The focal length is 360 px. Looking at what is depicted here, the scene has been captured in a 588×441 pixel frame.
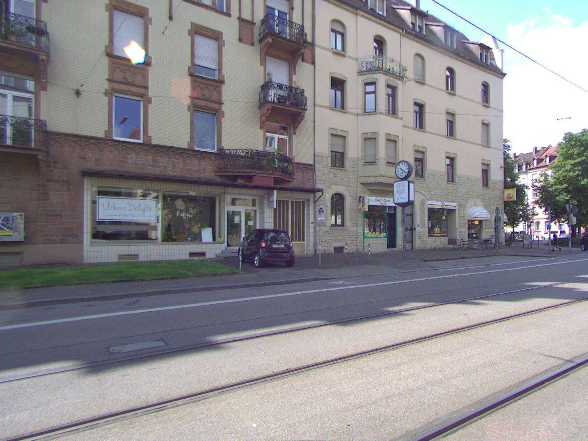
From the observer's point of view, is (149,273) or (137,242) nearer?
(149,273)

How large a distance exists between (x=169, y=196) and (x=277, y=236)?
10.3 meters

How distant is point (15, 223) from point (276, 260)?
972cm

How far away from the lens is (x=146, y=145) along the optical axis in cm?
1643

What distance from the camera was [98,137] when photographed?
15385mm

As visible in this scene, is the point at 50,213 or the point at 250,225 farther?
the point at 250,225

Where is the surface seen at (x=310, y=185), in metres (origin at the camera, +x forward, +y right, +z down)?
(20.16, 0.94, -1.87)

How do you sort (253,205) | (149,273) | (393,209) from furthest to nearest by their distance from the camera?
1. (393,209)
2. (253,205)
3. (149,273)

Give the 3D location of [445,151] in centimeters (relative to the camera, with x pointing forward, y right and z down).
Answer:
(2809, 1195, -519)

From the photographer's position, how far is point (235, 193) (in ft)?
63.4

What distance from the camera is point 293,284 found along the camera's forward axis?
34.5 ft

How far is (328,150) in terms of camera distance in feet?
72.1

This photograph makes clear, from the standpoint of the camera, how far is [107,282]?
10.1 meters

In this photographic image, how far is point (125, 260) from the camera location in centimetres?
1364

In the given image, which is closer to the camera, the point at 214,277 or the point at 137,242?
the point at 214,277

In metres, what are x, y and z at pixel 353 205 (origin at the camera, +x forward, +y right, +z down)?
(22.86, 3.80, -0.88)

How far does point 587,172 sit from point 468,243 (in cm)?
2629

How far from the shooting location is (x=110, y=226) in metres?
15.6

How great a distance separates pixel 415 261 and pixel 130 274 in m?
13.0

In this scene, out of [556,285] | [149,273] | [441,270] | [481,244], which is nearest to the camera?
[556,285]

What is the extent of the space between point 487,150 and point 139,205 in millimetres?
28818

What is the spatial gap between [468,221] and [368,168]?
59.7 feet

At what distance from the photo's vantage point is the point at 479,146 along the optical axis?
30.7m
